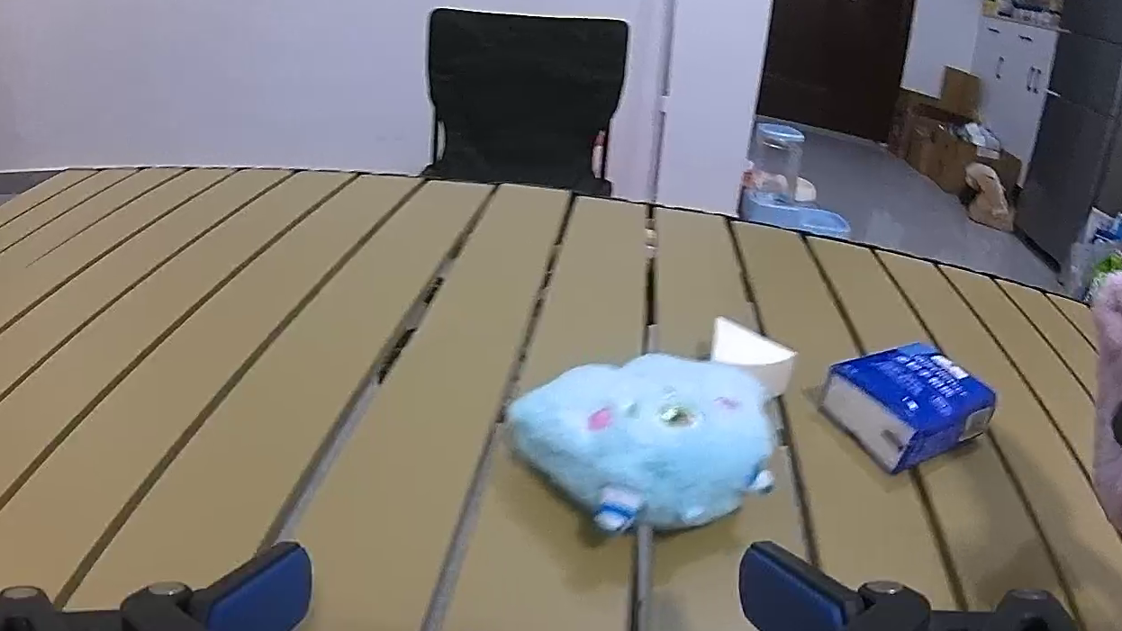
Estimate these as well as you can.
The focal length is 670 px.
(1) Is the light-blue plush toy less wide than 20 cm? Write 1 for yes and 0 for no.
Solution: 1
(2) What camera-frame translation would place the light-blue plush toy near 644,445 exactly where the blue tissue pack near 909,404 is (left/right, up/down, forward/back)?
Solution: Right: 12 cm, up: 1 cm and forward: 5 cm.
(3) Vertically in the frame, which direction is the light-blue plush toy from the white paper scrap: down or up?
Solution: Down.
